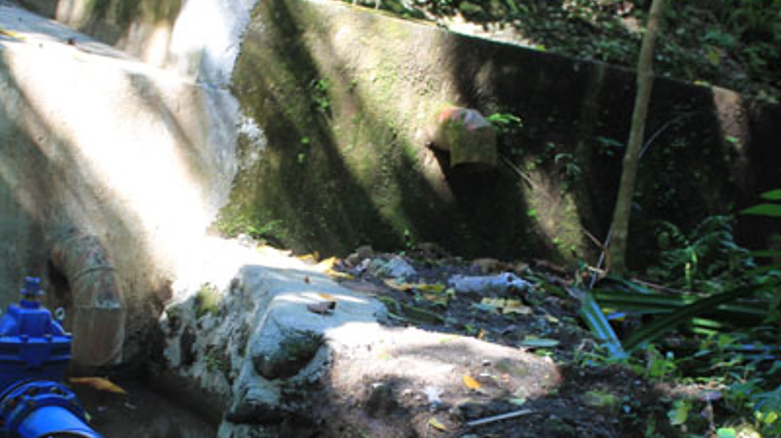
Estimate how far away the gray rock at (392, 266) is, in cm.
658.2
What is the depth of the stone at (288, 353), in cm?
478.9
